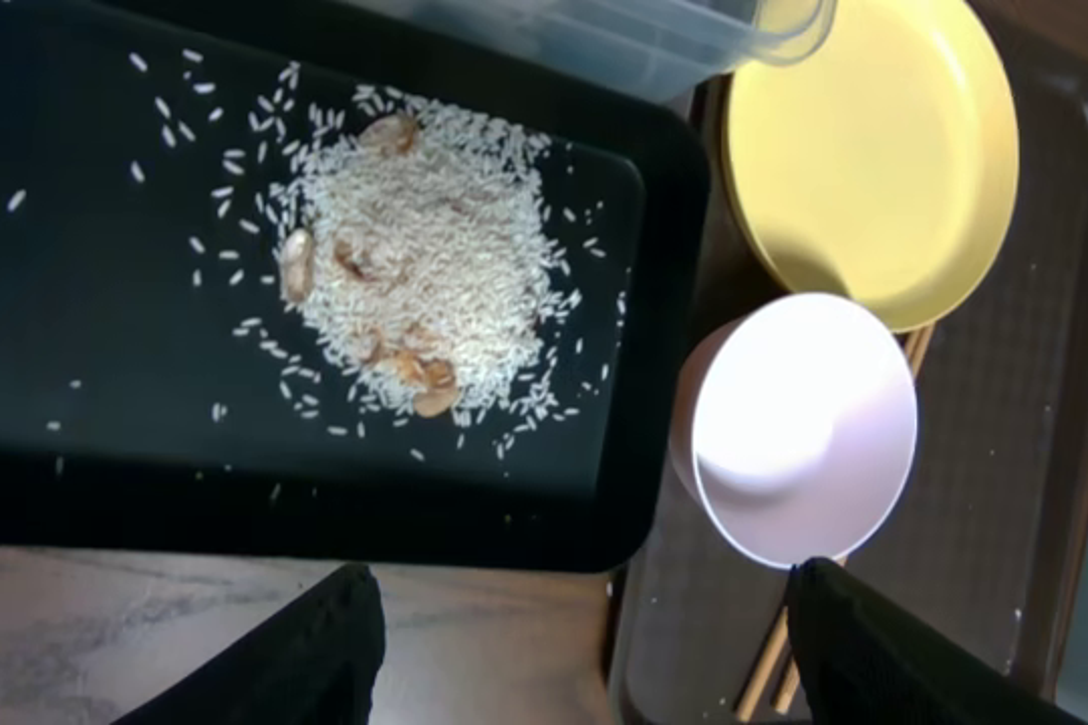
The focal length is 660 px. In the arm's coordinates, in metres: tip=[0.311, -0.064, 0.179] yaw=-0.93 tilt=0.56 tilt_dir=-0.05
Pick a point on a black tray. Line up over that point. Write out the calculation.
Black tray: at (93, 403)
Spot straight below the gripper: (406, 430)
Gap right in the image ≈ -0.107 m
Gap up in the image ≈ 0.014 m
Image right, in the arm's axes = (cos(yaw), sin(yaw)) = (cos(-0.93), sin(-0.93)) = (0.598, -0.802)
Image up, in the arm's axes = (-sin(yaw), cos(yaw)) = (0.802, 0.598)
Move = gap right * image right + gap up * image up = -0.107 * (0.598, -0.802) + 0.014 * (0.802, 0.598) = (-0.053, 0.094) m
Target = tip + move = (0.311, -0.064) + (-0.053, 0.094) = (0.258, 0.030) m
Distance to move = sqrt((-0.053)^2 + 0.094^2) = 0.108 m
Lined up before moving (within 0.02 m)? 0.108 >= 0.02, so no
